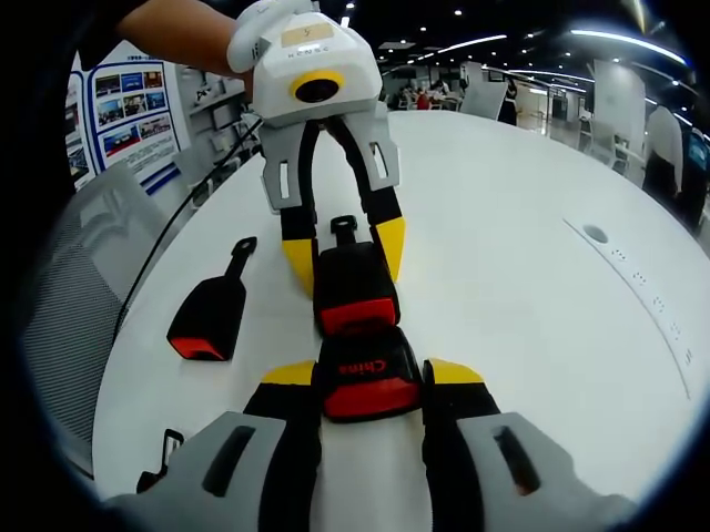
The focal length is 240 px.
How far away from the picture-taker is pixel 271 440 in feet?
0.160

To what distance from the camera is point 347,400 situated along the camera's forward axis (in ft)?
0.315

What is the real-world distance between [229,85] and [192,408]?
269.1cm

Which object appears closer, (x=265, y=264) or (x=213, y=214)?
(x=265, y=264)

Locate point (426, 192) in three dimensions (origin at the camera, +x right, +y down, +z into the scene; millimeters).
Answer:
(89, -96, 304)

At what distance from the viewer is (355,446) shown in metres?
0.094

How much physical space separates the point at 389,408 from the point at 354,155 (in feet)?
0.525

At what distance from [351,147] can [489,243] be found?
15.5 cm

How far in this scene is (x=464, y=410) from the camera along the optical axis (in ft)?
0.206

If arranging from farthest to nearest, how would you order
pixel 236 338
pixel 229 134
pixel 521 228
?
pixel 229 134, pixel 521 228, pixel 236 338

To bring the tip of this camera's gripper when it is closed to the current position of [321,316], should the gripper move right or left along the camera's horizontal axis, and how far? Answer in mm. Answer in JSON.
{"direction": "left", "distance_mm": 28}

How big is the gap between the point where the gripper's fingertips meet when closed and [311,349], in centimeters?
4.3

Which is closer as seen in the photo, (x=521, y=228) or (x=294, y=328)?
(x=294, y=328)

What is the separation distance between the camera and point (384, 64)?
4.594 metres

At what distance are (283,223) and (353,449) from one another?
14.9cm

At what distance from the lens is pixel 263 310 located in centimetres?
17.7

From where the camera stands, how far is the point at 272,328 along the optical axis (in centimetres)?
16.2

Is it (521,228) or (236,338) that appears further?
(521,228)

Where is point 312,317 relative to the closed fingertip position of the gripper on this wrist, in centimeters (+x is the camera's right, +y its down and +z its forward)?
(-4.0, -2.1, 4.1)

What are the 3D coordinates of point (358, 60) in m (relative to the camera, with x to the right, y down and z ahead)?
(-0.001, -0.097, 0.081)

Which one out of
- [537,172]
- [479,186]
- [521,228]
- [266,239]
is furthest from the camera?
[537,172]

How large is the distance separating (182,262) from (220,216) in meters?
0.124

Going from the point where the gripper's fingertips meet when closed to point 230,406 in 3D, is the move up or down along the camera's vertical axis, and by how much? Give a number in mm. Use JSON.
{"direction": "down", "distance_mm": 32}

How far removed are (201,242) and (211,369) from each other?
0.761 feet

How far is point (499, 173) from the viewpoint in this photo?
34.7 cm

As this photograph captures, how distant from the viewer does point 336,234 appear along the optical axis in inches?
9.25

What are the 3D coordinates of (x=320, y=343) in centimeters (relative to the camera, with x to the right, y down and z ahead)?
(-2.8, 5.4, 14.9)
